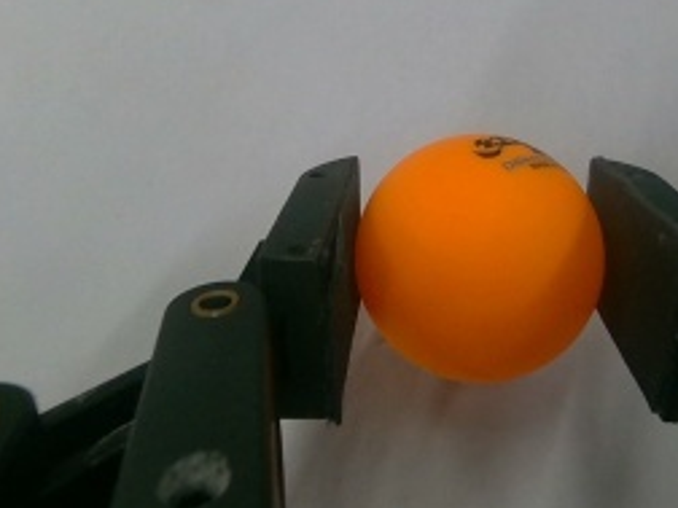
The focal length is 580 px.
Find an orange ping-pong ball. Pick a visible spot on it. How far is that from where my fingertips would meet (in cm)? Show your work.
Where the fingertips would meet: at (467, 232), depth ≈ 11.2 cm
Orange ping-pong ball: at (477, 254), depth ≈ 7.9 cm
Ahead = object depth - fingertip depth = 7.9 - 11.2 = -3.3 cm
Right of the fingertips ≈ -0.2 cm
Down from the fingertips ≈ 0.1 cm
Total distance = √(ahead² + right² + down²) = √((-3.3)² + (-0.2)² + 0.1²) = 3.3 cm
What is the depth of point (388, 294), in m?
0.086
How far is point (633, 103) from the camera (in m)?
0.166
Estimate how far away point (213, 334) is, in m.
0.065
